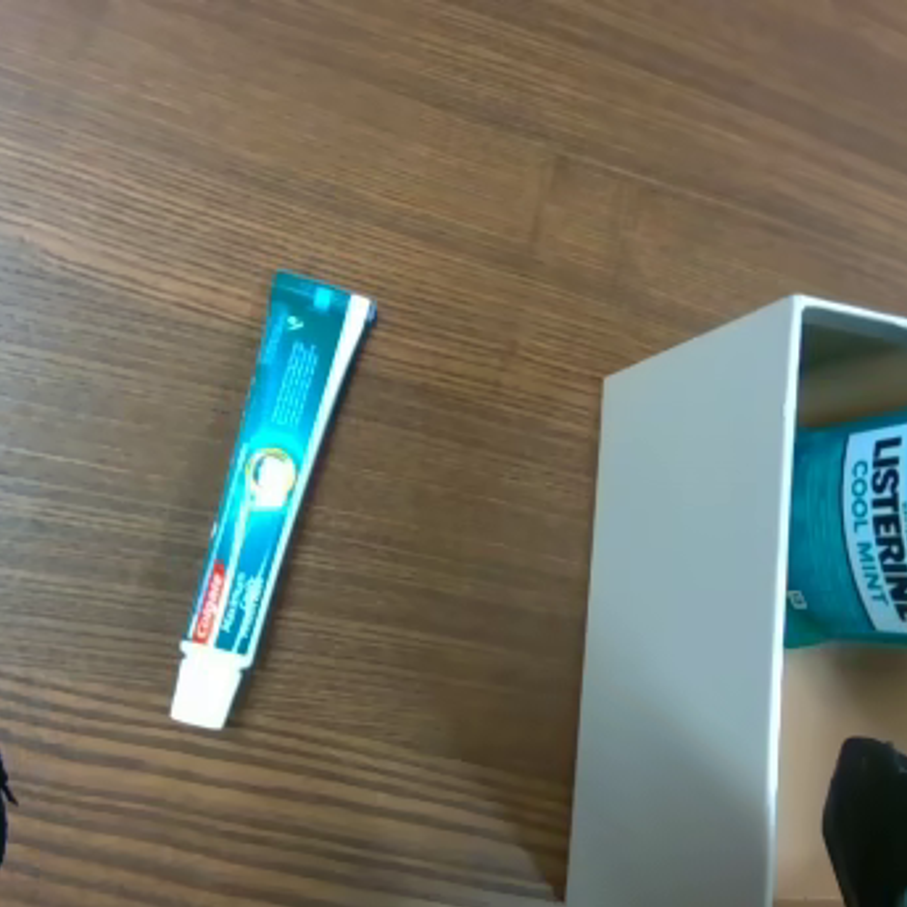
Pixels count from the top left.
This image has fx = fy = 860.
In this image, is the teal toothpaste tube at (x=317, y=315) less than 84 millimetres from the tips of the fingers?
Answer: no
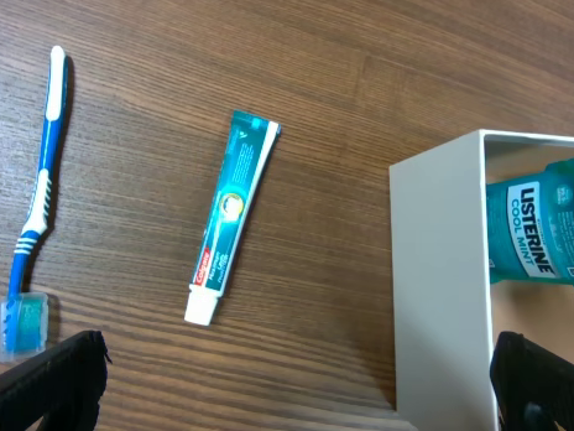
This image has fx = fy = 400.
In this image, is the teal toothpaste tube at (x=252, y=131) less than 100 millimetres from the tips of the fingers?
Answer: no
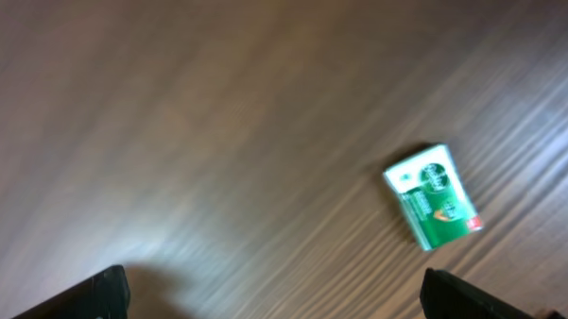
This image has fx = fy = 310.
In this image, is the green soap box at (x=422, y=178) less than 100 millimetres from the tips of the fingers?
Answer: no
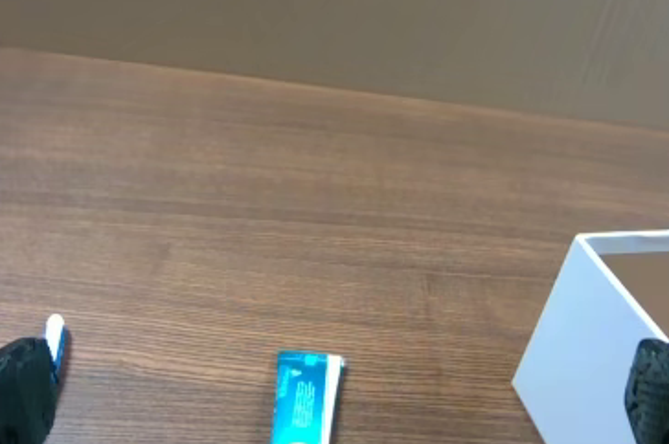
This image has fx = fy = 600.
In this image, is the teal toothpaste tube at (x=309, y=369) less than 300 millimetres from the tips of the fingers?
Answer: yes
